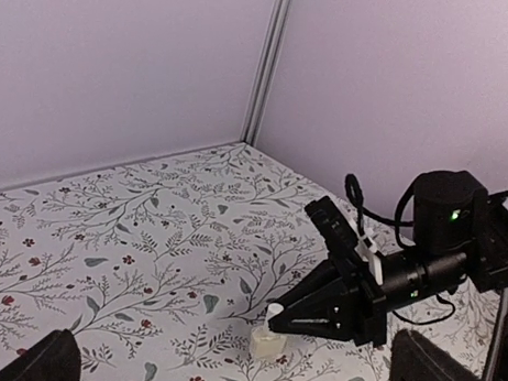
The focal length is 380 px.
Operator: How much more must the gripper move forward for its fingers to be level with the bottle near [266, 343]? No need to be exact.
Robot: ~0.17 m
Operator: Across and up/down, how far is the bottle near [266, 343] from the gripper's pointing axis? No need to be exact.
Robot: 0.03 m to the right; 0.22 m down
